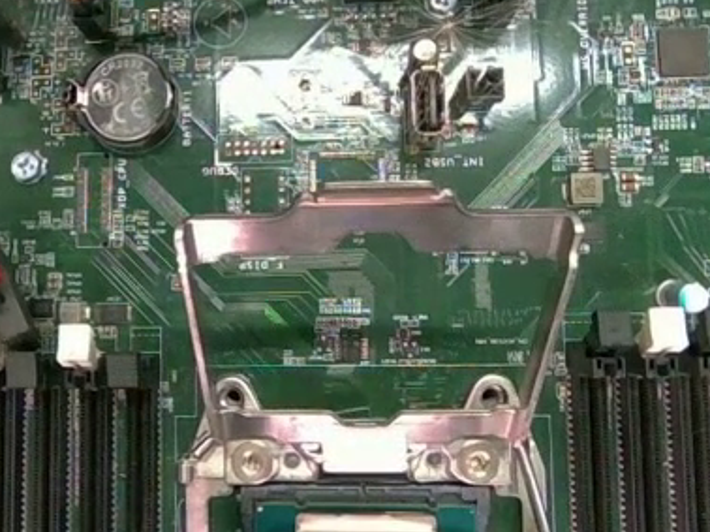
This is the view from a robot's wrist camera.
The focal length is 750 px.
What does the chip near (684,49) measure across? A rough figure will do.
1 cm
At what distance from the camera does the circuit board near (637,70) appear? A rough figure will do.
16 cm
